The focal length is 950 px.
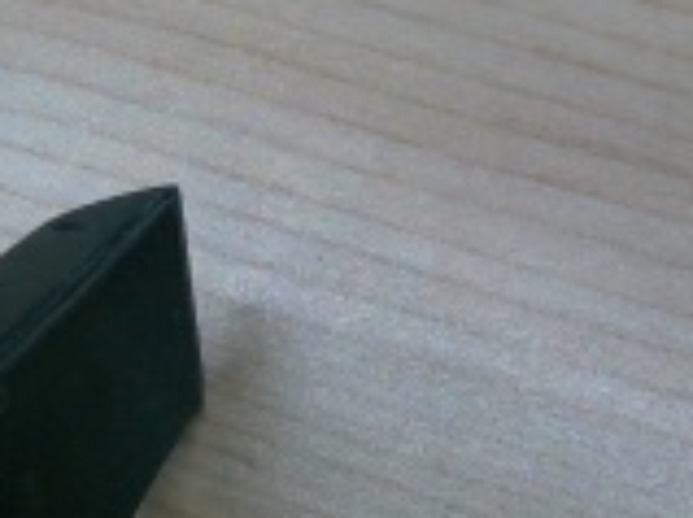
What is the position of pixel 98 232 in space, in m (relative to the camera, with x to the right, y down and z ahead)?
(-0.019, -0.002, 0.081)

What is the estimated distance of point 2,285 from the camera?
0.075 m

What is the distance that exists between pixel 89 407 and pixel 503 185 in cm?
5.0

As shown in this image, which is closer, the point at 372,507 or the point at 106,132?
the point at 372,507

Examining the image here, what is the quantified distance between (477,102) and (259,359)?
0.038 metres

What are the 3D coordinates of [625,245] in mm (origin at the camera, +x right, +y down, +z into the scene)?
(30, -1, 100)

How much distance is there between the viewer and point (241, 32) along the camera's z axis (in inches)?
4.70

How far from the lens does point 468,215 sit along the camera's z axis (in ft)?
0.343

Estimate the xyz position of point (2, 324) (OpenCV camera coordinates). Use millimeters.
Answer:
(-22, 4, 70)

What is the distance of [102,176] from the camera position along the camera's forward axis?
115 millimetres

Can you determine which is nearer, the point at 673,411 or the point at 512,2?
the point at 673,411

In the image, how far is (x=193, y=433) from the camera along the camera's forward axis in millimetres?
101

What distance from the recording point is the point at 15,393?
0.067 m

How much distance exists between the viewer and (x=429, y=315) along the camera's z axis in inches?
3.98

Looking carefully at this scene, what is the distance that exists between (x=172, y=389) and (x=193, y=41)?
51 mm

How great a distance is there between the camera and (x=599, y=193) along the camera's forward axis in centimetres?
10.2

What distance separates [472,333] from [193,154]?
0.039m

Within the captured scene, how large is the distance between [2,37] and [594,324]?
0.081m

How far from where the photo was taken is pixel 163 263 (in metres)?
0.084

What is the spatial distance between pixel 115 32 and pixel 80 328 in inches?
2.36

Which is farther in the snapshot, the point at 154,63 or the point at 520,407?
the point at 154,63
